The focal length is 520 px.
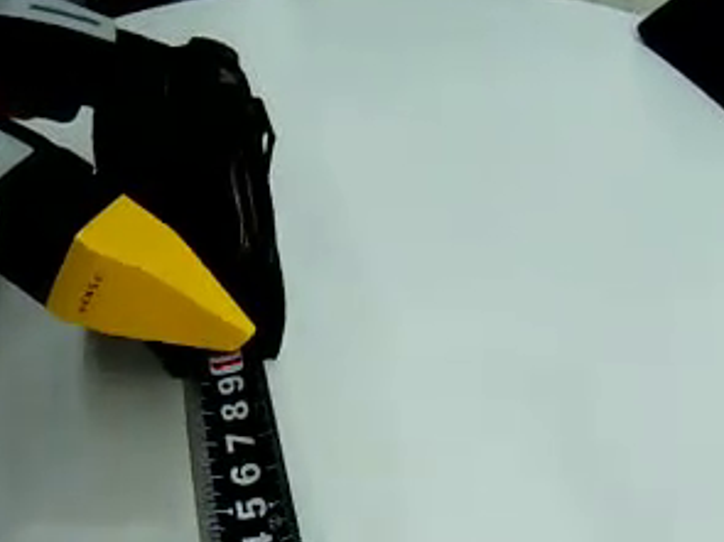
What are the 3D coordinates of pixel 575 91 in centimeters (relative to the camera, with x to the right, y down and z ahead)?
(14.5, -12.7, 31.8)

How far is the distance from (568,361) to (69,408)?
17.4cm

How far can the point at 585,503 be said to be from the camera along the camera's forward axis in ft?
0.461

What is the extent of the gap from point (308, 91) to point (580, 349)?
0.641 ft

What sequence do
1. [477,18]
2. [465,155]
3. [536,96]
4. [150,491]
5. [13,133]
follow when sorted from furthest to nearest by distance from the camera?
[477,18] → [536,96] → [465,155] → [150,491] → [13,133]

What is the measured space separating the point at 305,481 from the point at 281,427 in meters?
0.019

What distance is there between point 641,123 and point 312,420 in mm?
297

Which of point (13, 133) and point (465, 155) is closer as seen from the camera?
point (13, 133)

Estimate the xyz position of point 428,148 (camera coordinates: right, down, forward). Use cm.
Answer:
(3.3, -6.1, 24.9)

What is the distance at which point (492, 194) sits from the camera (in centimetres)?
23.0

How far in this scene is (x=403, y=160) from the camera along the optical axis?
241 millimetres

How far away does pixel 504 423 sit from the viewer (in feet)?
0.514

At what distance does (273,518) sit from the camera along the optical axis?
109 mm

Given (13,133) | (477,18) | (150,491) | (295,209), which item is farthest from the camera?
(477,18)

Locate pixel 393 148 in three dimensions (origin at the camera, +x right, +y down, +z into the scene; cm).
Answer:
(1.6, -6.0, 24.7)

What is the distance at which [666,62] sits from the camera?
411 mm

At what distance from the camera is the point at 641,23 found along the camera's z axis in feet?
1.425

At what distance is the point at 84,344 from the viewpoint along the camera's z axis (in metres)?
0.166

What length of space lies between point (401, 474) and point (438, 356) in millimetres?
44

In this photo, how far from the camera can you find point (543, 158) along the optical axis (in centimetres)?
25.6

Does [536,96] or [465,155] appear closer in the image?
[465,155]

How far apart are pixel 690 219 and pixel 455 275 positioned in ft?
0.516

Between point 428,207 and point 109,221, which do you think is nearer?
point 109,221
